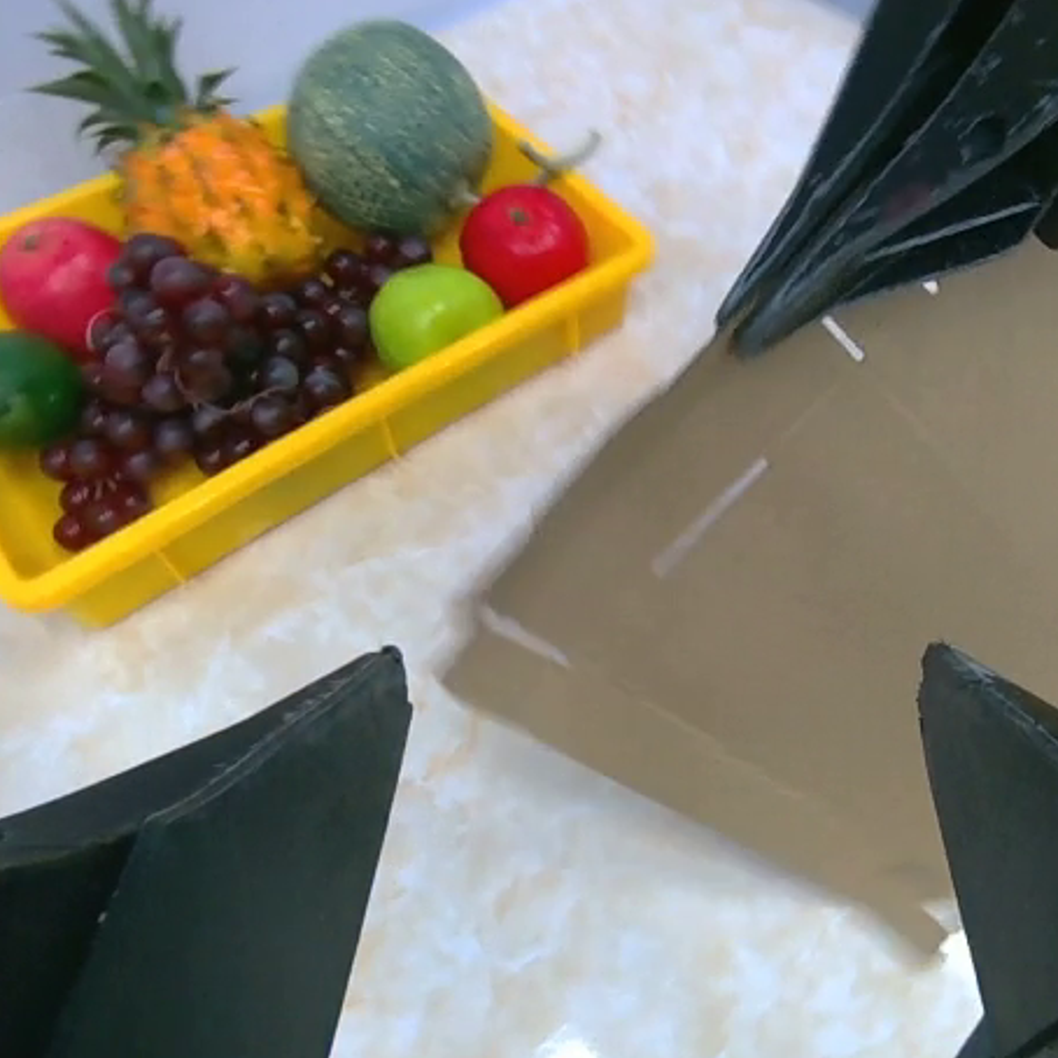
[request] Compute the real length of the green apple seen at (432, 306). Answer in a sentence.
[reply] The longest side of the green apple seen at (432, 306) is approximately 2.6 inches.
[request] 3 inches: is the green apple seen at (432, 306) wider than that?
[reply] no
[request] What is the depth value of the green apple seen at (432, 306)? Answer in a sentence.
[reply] From where the picture was taken, the green apple seen at (432, 306) is about 18.9 inches away.
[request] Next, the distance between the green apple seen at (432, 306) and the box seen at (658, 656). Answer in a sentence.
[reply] The segment joining the green apple seen at (432, 306) and the box seen at (658, 656) has a length of 10.5 inches.
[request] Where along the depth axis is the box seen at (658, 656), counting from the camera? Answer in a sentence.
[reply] Judging by eye, the box seen at (658, 656) is 12.0 inches from the camera.
